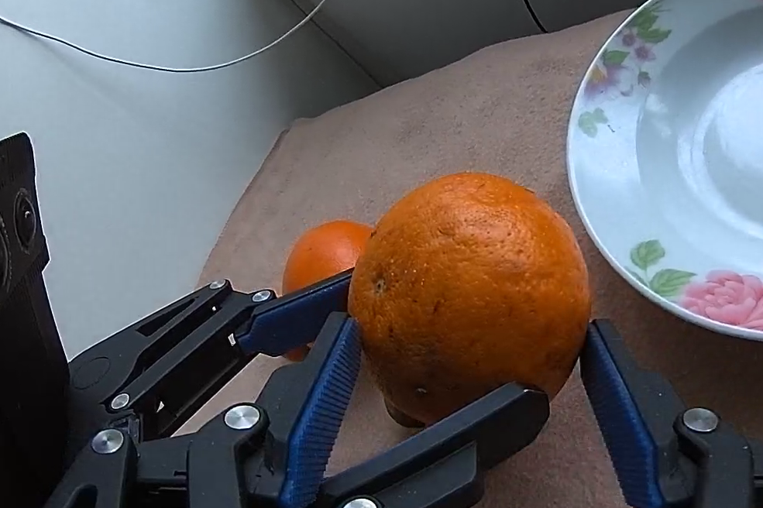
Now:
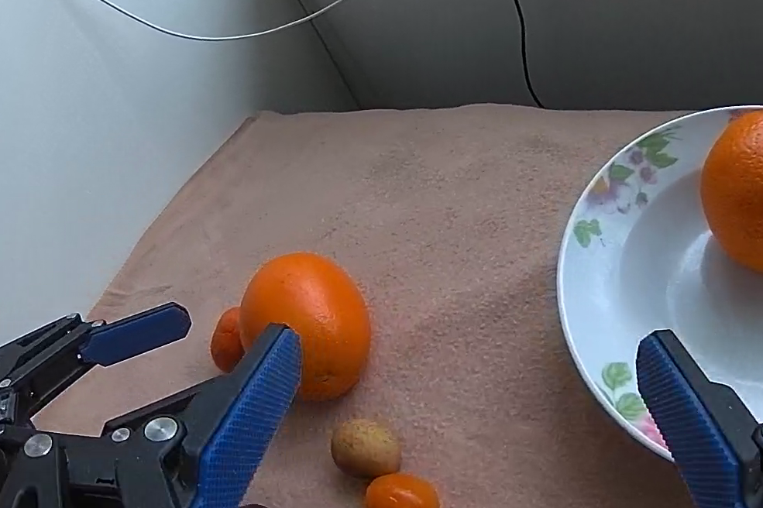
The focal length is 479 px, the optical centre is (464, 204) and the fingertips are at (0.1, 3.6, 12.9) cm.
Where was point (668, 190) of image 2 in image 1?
[669, 62]
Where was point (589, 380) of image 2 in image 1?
[615, 264]
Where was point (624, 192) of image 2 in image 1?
[624, 75]
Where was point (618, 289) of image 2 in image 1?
[637, 167]
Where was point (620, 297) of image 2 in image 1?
[640, 174]
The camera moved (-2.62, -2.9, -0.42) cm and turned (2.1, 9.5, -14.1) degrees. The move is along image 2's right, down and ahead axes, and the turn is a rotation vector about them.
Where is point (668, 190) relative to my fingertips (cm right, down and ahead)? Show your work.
Match in image 1: (669, 62)
Lens distortion: too large to triangulate
Depth ≈ 21.4 cm
Right of the camera ≈ 9.7 cm
Down from the camera ≈ -0.7 cm
Offset = (right, down, depth) - fingertips = (9.7, -0.7, 21.4) - (0.1, 3.6, 12.9) = (9.6, -4.3, 8.5) cm
If I closed now, would that point be between the fingertips? no
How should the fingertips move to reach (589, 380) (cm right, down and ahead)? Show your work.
Match in image 1: (615, 264)
Lens distortion: too large to triangulate
Depth ≈ 15.3 cm
Right of the camera ≈ 4.3 cm
Down from the camera ≈ 6.1 cm
Offset = (right, down, depth) - fingertips = (4.3, 6.1, 15.3) - (0.1, 3.6, 12.9) = (4.2, 2.5, 2.4) cm
If I closed now, would that point be between the fingertips? no
